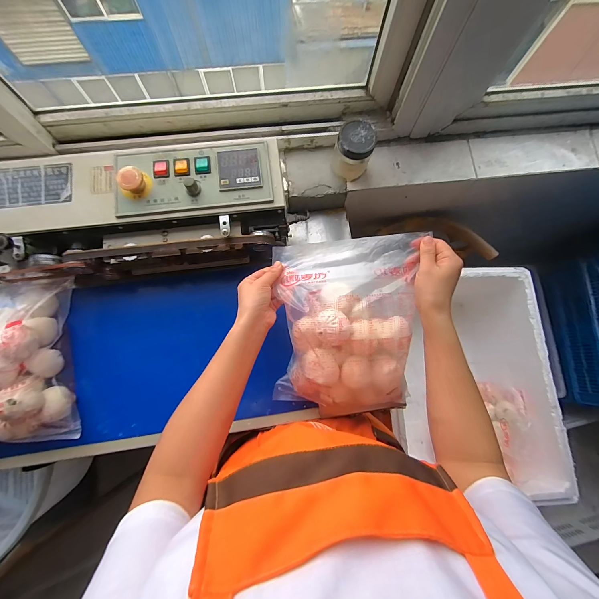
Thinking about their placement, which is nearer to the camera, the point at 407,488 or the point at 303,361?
the point at 407,488

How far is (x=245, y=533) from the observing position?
8.15 inches

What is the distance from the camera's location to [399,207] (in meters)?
0.76

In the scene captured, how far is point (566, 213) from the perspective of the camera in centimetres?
106.4

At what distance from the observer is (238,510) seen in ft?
0.73

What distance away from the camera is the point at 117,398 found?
1.790 feet

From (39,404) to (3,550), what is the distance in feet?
1.43

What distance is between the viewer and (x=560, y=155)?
69.3 cm

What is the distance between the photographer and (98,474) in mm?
837

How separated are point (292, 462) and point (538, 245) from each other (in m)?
1.43

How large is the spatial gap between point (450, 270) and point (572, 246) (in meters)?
1.11

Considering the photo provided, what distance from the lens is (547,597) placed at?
0.19 metres

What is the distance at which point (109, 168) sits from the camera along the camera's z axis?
0.46 m

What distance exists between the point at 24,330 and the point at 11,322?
0.065 ft

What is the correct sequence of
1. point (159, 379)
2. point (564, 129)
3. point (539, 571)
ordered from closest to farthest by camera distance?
1. point (539, 571)
2. point (159, 379)
3. point (564, 129)

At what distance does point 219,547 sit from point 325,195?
0.65 metres

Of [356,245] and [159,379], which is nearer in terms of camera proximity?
[356,245]

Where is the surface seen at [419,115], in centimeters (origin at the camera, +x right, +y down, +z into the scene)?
(26.8, -41.0, 62.8)

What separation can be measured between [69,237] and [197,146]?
0.829 ft

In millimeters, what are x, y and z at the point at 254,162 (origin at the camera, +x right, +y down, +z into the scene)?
(-74, -225, 462)

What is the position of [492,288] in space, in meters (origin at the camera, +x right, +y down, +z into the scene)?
(0.590, -0.035, 0.861)

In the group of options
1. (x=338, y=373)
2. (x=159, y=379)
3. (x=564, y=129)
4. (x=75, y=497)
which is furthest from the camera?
(x=75, y=497)

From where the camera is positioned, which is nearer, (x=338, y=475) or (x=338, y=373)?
(x=338, y=475)
